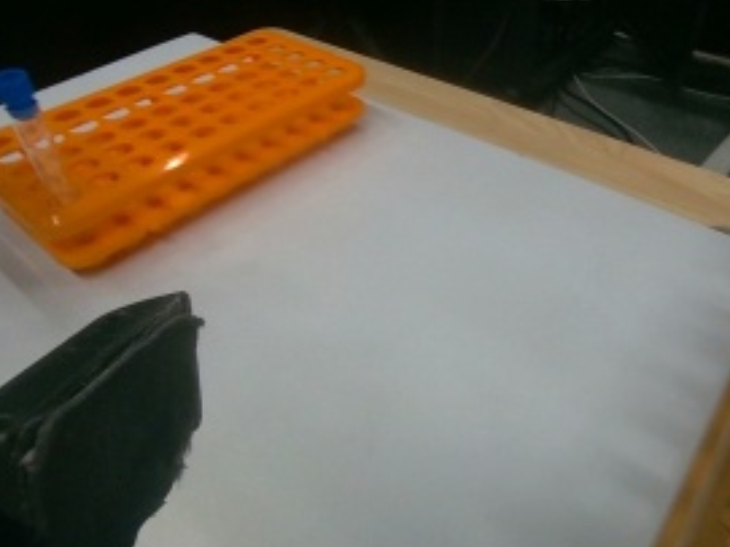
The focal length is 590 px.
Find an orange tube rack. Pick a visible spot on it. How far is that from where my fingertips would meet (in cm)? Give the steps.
Where the fingertips would meet: at (467, 316), depth ≈ 11.2 cm
Orange tube rack: at (181, 133), depth ≈ 36.4 cm
Ahead = object depth - fingertip depth = 36.4 - 11.2 = 25.2 cm
Right of the fingertips ≈ -15.8 cm
Down from the fingertips ≈ -9.9 cm
Straight-line distance = sqrt(ahead^2 + right^2 + down^2) = sqrt(25.2^2 + (-15.8)^2 + (-9.9)^2) = 31.3 cm
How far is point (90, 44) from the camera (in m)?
1.10
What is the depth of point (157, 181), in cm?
33.7
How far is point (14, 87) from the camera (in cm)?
26.9
